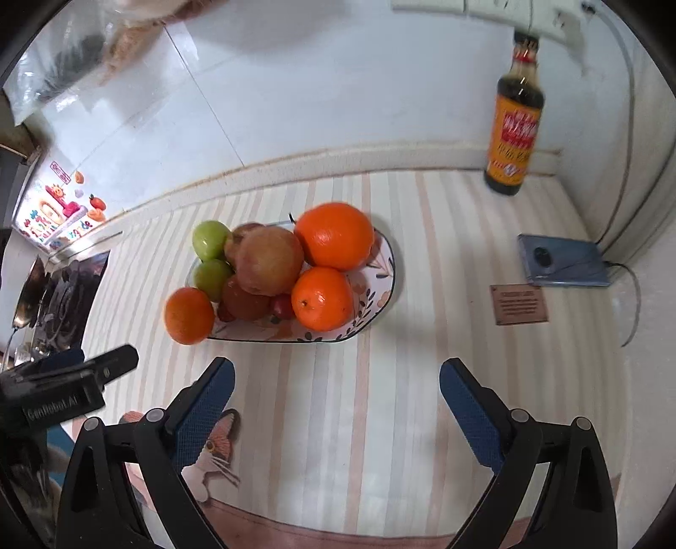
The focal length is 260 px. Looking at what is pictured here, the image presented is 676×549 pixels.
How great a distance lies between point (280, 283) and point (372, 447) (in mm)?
178

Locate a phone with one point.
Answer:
(564, 261)

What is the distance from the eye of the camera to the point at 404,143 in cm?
33.3

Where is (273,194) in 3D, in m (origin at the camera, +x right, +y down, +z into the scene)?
(-0.101, -0.152, 0.399)

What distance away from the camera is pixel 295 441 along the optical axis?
22.9 cm

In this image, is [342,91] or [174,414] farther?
[342,91]

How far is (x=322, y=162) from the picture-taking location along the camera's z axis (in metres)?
0.366

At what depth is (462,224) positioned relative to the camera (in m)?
0.301

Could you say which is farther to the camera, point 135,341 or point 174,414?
point 135,341

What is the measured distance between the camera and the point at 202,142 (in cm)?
33.1

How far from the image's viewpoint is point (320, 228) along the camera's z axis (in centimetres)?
24.4

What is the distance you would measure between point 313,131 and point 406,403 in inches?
14.30

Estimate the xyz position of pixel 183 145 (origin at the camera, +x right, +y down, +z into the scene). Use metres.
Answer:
(-0.251, -0.233, 0.331)

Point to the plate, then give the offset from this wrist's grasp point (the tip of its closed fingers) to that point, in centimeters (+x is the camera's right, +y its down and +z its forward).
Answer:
(382, 292), offset (4.6, -3.2, 13.0)

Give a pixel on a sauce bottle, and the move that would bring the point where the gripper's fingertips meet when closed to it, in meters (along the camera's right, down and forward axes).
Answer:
(514, 123), offset (0.208, -0.229, 0.077)

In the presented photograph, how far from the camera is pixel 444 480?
0.181 m

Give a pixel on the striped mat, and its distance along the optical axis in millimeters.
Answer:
(380, 406), 231 millimeters

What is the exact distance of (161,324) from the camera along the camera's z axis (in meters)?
0.334

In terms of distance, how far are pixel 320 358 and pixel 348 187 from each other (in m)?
0.247

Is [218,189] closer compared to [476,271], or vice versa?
[476,271]

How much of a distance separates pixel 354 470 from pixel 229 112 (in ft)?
1.522
